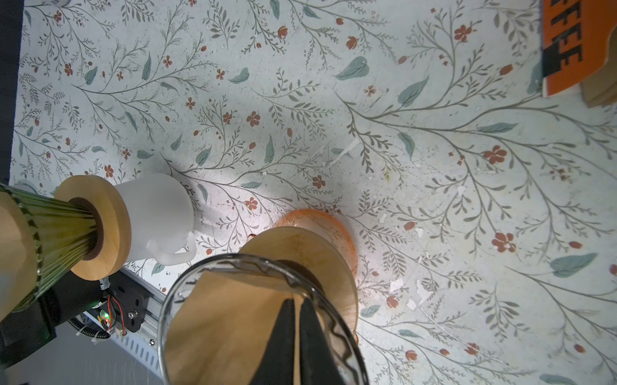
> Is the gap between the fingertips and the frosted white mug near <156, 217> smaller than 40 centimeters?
yes
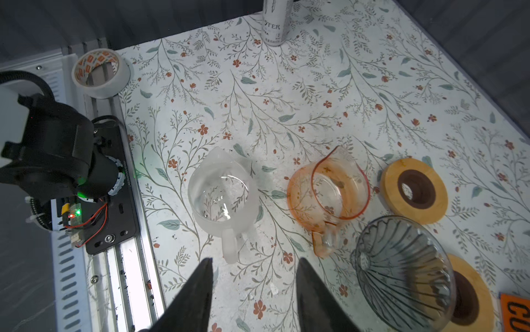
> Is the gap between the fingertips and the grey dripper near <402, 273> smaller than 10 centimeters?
no
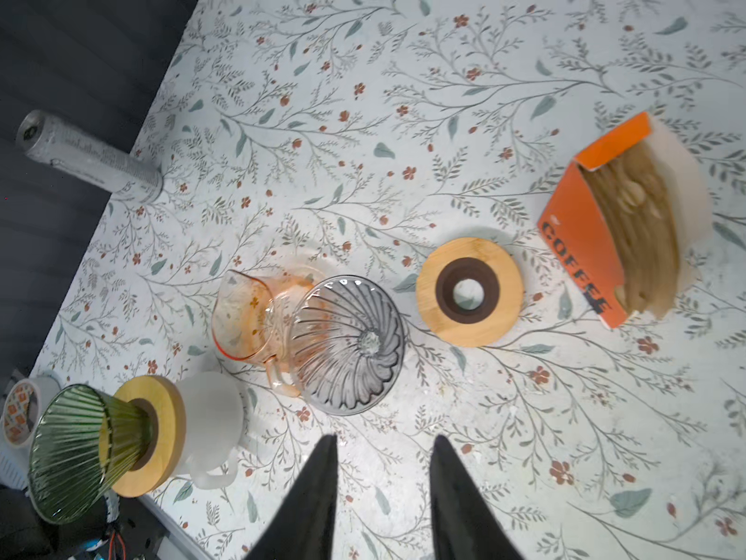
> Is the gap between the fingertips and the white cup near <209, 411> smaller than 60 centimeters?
yes
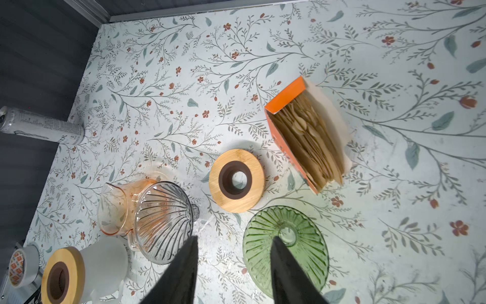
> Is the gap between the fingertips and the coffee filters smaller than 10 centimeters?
no
